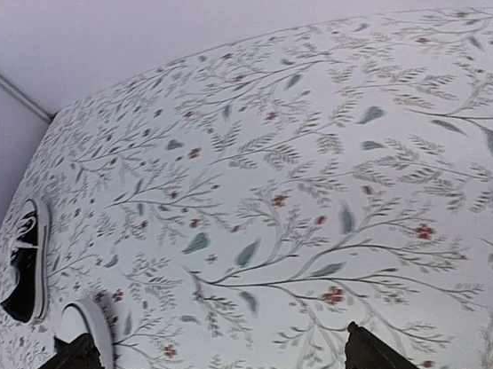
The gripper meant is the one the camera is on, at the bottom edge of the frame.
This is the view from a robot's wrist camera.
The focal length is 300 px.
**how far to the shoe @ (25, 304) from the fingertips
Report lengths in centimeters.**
~41.7 centimeters

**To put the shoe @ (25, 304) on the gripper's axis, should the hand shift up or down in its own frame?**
down

